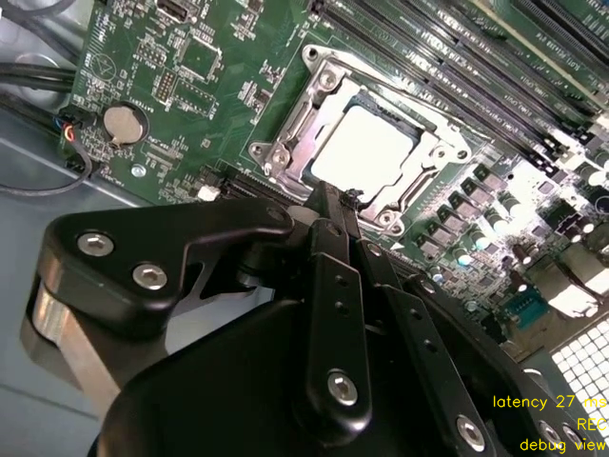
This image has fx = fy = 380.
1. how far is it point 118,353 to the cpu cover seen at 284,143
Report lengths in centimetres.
around 14.7 cm
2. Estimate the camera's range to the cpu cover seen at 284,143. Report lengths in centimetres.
around 19.5 cm
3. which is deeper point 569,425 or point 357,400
point 569,425
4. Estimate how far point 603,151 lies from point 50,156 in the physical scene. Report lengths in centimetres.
around 29.9 cm
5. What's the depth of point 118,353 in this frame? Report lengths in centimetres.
around 6.6 cm
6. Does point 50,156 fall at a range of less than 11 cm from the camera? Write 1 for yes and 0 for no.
0
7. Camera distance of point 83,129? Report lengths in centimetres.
around 20.0 cm
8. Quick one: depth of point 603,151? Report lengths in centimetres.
around 19.6 cm
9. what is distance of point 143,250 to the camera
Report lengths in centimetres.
around 7.5 cm
